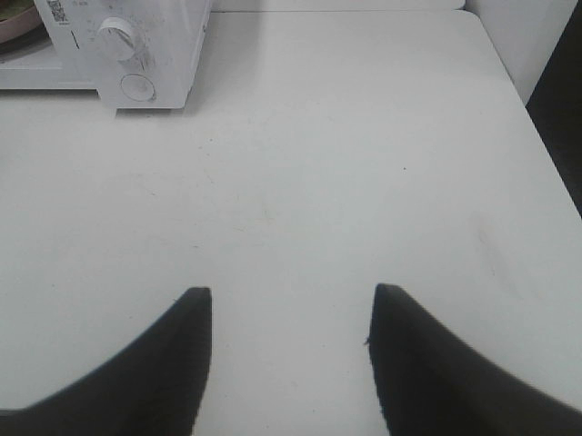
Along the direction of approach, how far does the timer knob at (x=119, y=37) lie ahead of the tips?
0.361 m
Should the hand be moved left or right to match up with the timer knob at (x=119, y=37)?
left
